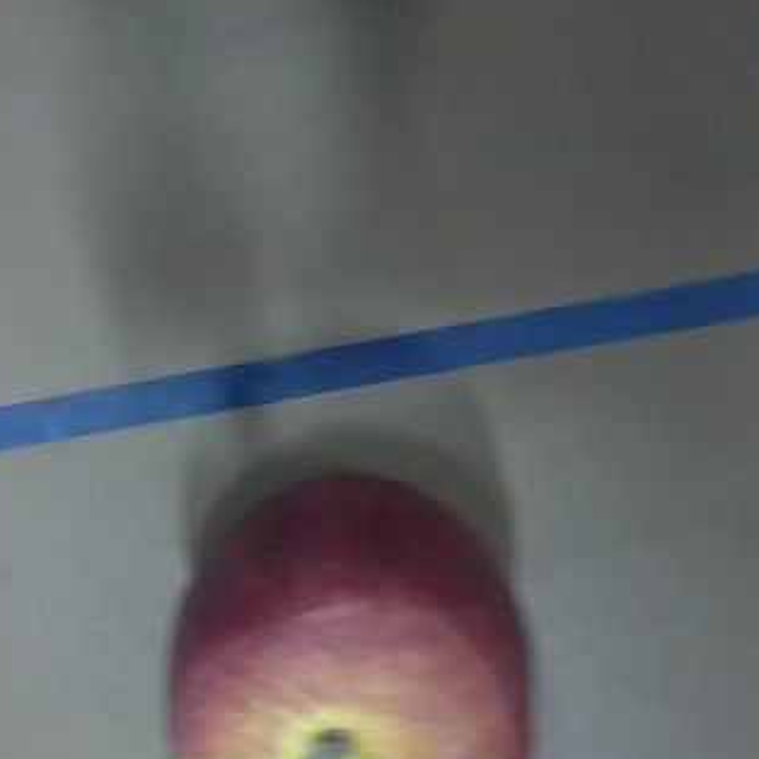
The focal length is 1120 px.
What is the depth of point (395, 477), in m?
0.229
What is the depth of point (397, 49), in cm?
20.4
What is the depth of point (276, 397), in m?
0.224
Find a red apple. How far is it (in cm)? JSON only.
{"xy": [351, 728], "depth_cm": 20.0}
